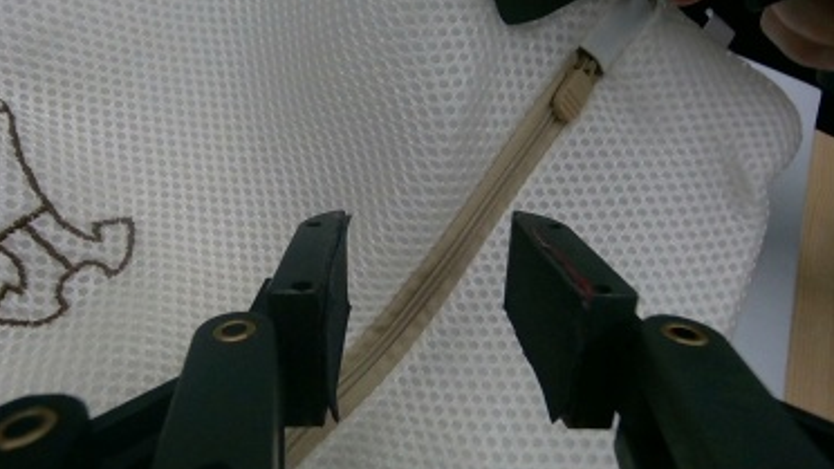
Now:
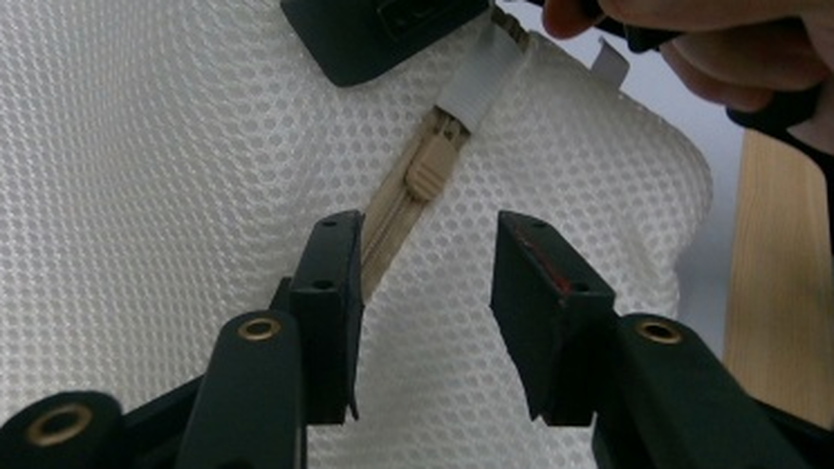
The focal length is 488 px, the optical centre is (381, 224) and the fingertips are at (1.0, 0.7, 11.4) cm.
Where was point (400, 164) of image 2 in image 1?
[549, 89]
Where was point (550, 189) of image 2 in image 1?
[667, 120]
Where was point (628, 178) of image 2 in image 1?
[733, 116]
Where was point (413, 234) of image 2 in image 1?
[554, 147]
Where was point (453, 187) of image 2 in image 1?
[588, 113]
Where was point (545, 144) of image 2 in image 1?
[666, 84]
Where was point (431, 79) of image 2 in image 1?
[581, 23]
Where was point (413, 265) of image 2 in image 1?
[553, 172]
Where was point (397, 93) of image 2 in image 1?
[554, 32]
